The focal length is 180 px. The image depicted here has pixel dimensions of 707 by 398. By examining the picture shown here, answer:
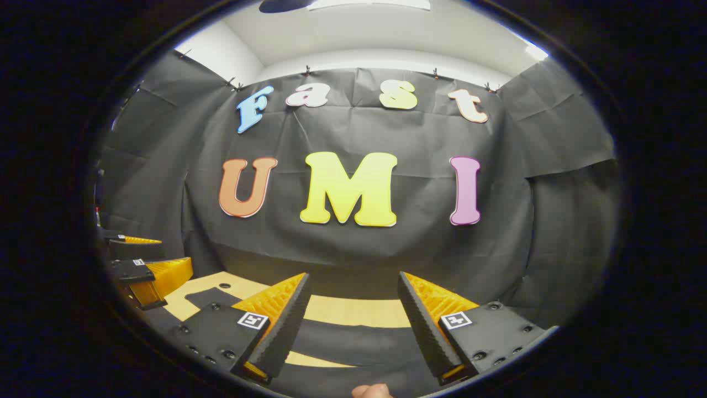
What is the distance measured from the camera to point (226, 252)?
2.076 ft

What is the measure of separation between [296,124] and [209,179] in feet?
1.69

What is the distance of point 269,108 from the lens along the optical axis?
2.381ft

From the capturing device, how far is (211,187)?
2.022 feet

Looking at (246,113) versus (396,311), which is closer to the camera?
(396,311)

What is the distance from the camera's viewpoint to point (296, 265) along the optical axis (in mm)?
657

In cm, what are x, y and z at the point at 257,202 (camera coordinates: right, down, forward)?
(-42.1, -0.3, 68.9)

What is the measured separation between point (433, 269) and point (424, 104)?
0.91m

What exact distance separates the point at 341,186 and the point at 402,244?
1.109 ft

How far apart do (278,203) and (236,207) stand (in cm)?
20.6

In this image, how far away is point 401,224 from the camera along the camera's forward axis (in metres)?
0.64

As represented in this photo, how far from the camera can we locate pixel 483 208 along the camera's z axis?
2.097 ft

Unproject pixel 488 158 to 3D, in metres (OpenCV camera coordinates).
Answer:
(0.645, -0.242, 0.655)

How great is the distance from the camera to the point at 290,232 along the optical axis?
0.67 metres

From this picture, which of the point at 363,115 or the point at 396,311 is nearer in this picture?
the point at 396,311

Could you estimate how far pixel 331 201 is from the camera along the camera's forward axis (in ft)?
2.20

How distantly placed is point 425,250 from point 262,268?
0.70 meters

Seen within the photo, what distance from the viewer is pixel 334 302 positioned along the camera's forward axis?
0.61 m

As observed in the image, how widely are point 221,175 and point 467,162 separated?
3.660 ft

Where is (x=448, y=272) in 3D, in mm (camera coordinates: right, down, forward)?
(405, 340, 642)
